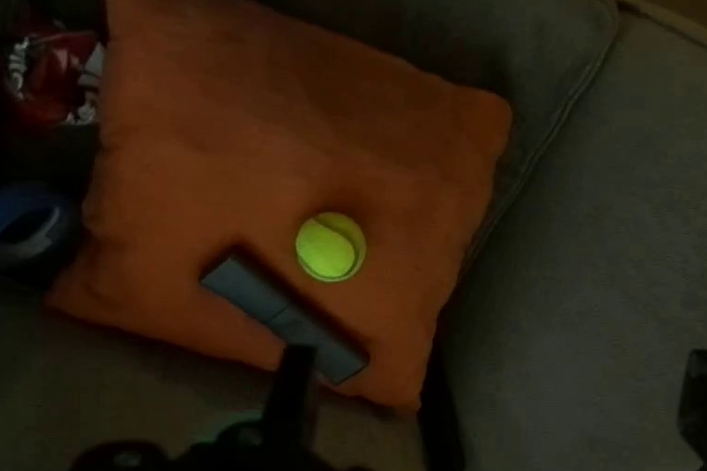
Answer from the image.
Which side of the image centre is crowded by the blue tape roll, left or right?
left
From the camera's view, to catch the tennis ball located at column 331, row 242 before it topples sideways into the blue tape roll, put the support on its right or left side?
left
